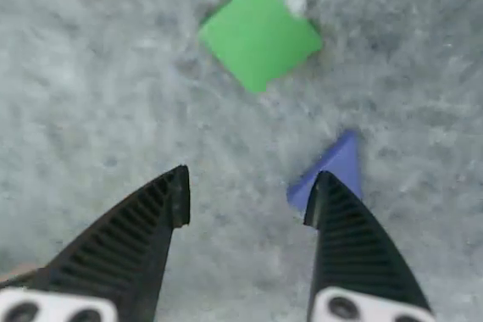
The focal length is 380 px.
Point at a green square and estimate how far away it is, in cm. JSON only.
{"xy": [254, 34], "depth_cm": 14.5}
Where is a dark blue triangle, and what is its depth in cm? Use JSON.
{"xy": [339, 160], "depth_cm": 16.9}
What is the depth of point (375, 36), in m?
0.15
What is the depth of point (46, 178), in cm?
19.8
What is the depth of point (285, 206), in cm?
19.5
